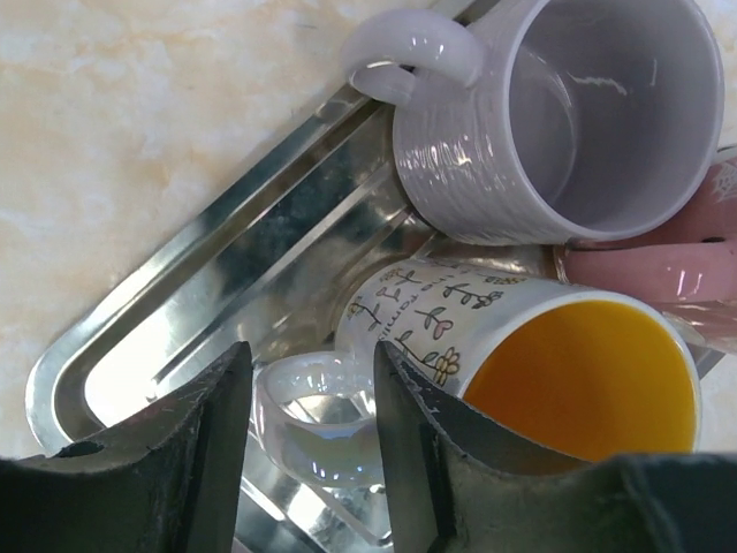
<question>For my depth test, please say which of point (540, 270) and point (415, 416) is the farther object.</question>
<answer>Point (540, 270)</answer>
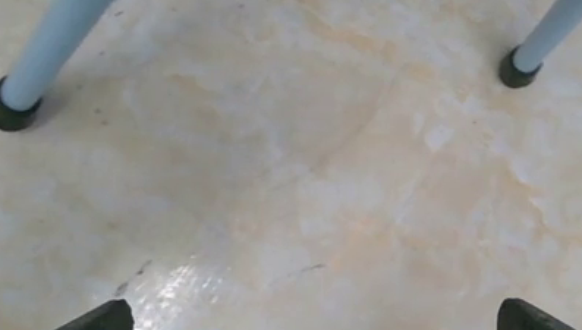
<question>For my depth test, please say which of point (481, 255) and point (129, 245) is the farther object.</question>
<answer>Point (481, 255)</answer>
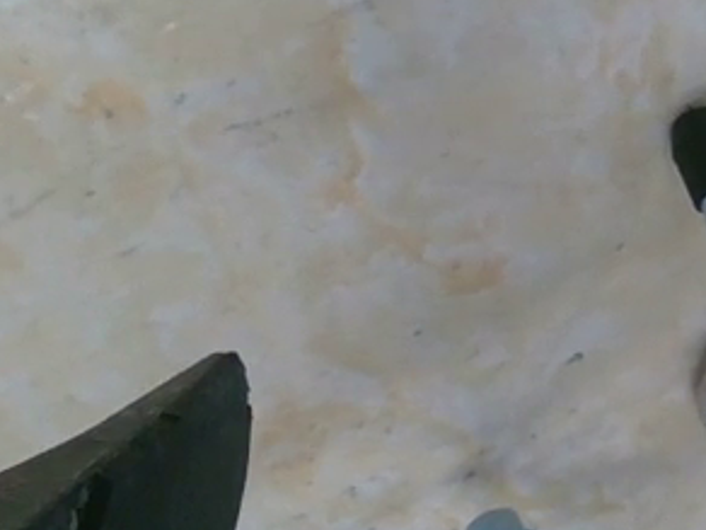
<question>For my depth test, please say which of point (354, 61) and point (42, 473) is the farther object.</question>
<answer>Point (354, 61)</answer>
